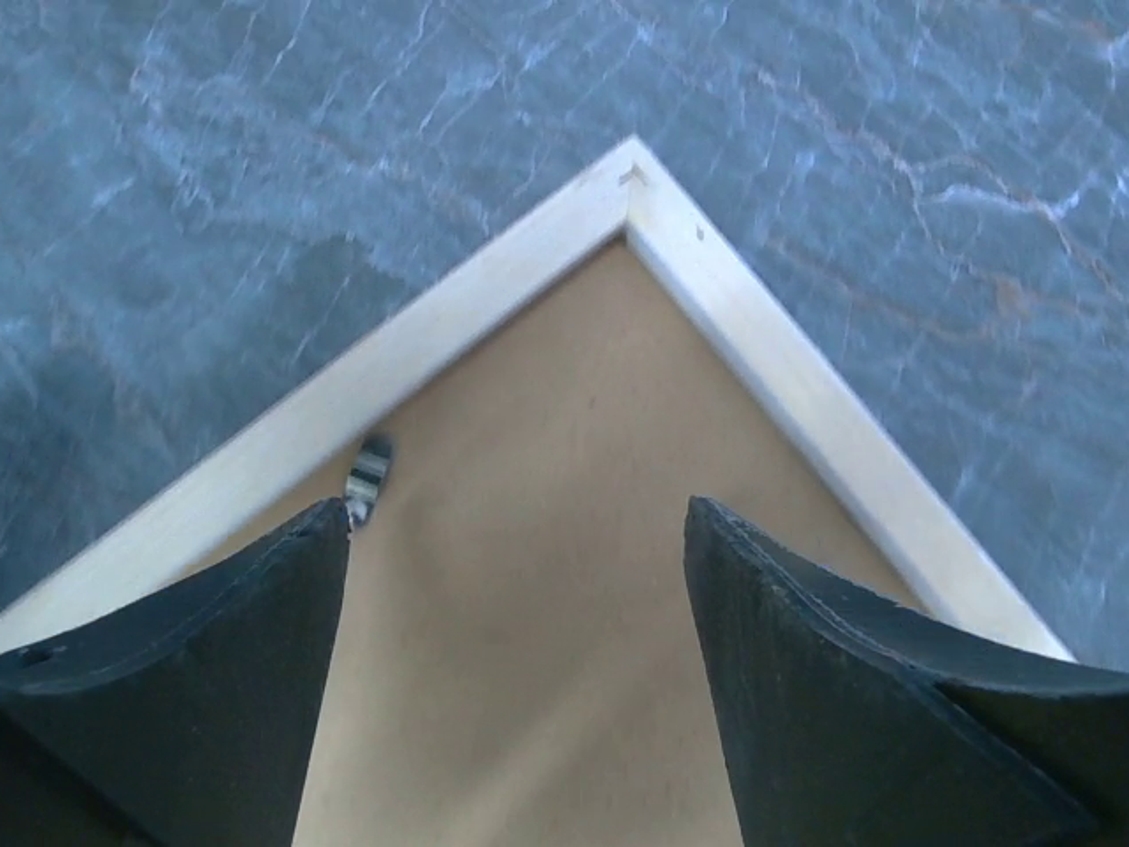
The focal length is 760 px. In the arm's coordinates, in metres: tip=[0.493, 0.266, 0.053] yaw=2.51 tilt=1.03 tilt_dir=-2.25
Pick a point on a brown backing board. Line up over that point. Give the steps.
Brown backing board: pixel (515, 731)
Where the gripper would land: (503, 517)
Offset right in the image ≈ 0.003 m
Offset up in the image ≈ -0.051 m
Image right, in the arm's axes = (cos(yaw), sin(yaw)) = (cos(2.51), sin(2.51)) = (-0.807, 0.590)
Image up, in the arm's axes = (-sin(yaw), cos(yaw)) = (-0.590, -0.807)
Move = offset right × image right + offset up × image up = 0.003 × (-0.807, 0.590) + (-0.051) × (-0.590, -0.807) = (0.028, 0.043) m
New position = tip + move = (0.493, 0.266) + (0.028, 0.043) = (0.521, 0.309) m
Length of the move = √(0.028² + 0.043²) = 0.051 m
Already lined up (within 0.02 m)? 0.051 ≥ 0.02, so no
